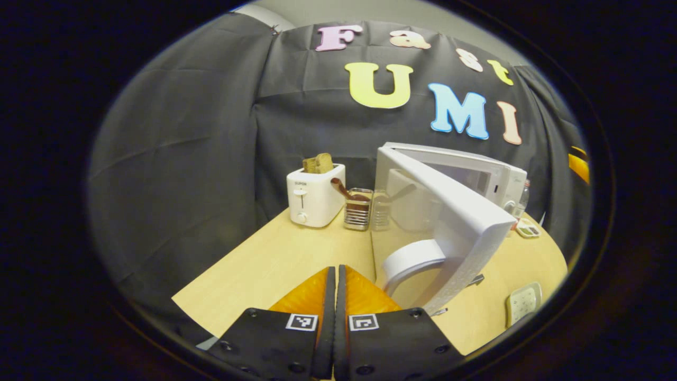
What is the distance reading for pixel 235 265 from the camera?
0.312 metres

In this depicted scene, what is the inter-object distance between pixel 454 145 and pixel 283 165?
3.083ft

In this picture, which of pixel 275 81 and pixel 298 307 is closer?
pixel 298 307

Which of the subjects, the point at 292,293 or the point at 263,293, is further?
the point at 263,293

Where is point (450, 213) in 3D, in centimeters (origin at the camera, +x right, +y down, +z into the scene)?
(7.0, 1.4, 9.1)

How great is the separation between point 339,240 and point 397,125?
0.658m

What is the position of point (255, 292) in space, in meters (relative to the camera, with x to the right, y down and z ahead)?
(-0.171, 0.225, 0.253)

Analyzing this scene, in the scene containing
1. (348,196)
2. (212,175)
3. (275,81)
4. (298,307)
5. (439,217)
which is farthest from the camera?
(275,81)

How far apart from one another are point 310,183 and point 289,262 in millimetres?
242

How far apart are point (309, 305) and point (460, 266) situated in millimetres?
94

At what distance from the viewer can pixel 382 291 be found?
95mm

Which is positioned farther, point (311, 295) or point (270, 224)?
point (270, 224)

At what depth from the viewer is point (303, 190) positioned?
18.42 inches

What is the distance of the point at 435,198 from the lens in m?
0.113

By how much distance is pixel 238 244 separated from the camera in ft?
2.400

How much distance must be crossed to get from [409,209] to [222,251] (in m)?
0.841

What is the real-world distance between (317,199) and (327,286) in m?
0.377

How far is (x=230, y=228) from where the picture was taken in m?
0.687

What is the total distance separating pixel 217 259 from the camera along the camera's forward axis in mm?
582

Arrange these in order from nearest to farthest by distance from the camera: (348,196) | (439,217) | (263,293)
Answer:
1. (439,217)
2. (263,293)
3. (348,196)

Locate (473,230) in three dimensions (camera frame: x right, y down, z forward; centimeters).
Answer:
(7.0, 2.2, 6.7)

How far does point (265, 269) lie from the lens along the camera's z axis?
0.322 meters

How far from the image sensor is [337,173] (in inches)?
21.64
